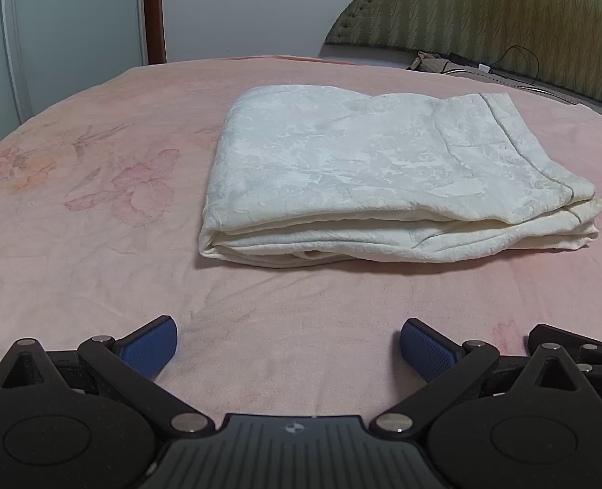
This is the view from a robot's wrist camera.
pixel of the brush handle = no brush handle in view
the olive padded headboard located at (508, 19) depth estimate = 103.9 cm
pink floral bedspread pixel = (63, 253)
